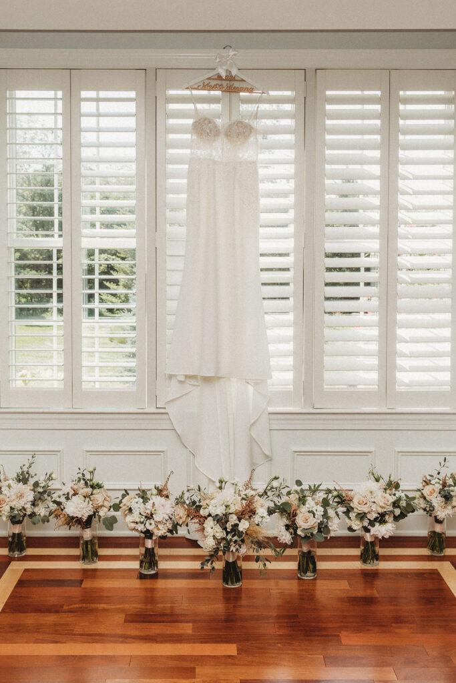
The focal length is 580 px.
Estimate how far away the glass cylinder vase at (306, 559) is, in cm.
297.5
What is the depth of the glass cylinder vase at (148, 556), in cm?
299.6
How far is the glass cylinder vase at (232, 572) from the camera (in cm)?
288.7
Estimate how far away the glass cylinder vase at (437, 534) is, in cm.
322.9
